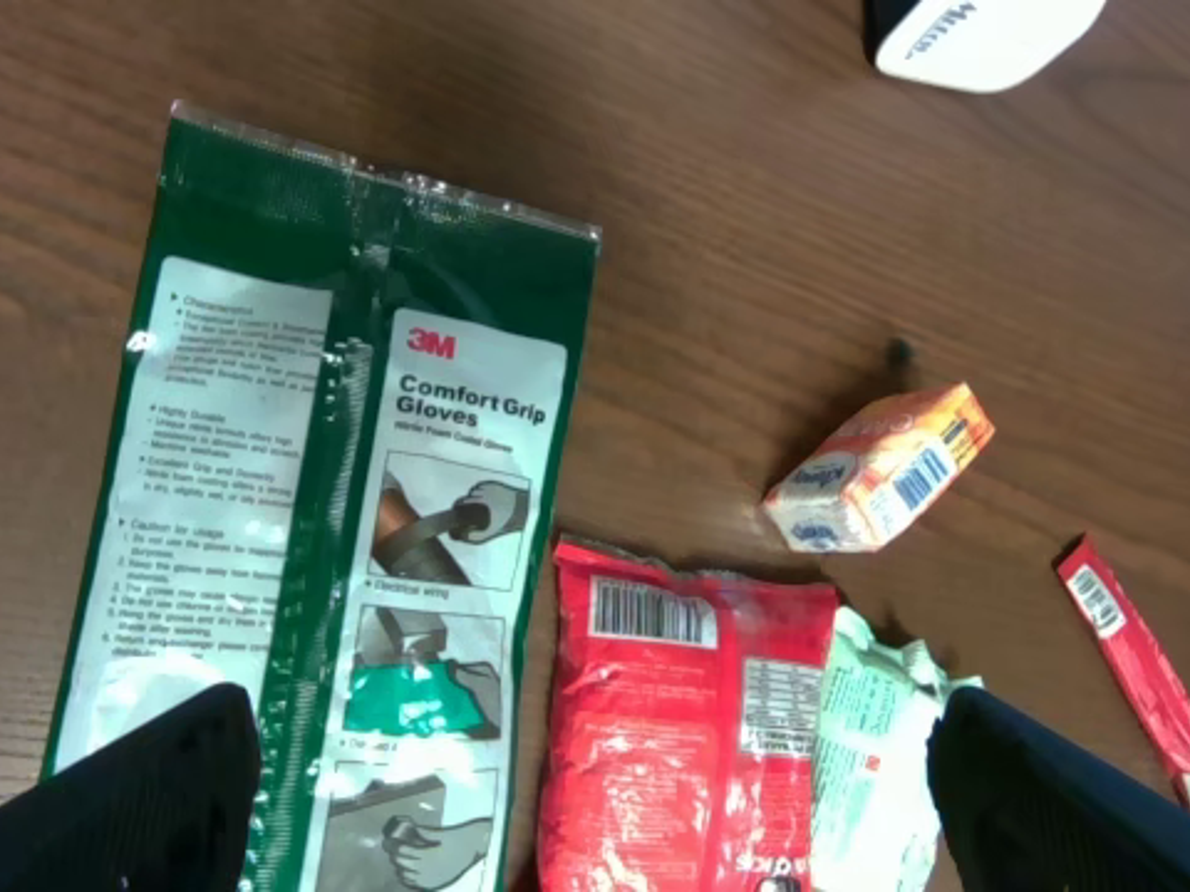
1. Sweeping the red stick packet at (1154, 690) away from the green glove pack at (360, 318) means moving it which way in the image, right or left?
Right.
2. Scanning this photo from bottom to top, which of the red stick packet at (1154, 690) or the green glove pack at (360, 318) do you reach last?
The green glove pack.
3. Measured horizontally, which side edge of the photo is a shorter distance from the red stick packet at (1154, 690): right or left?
Right.
